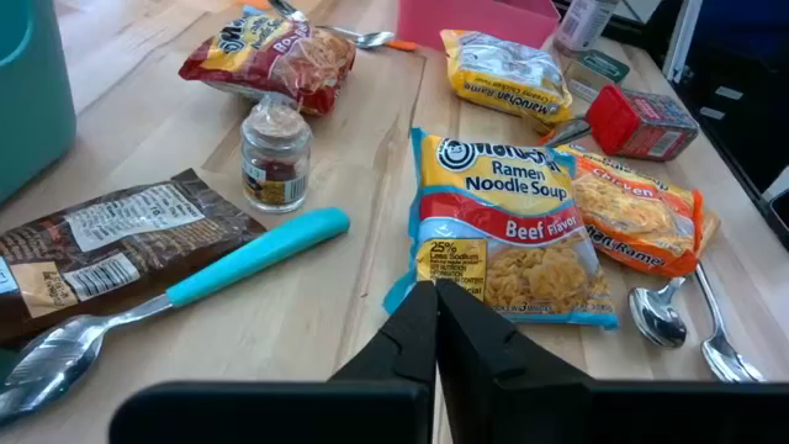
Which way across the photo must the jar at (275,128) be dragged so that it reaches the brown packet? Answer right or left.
left
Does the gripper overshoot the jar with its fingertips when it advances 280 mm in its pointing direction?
yes
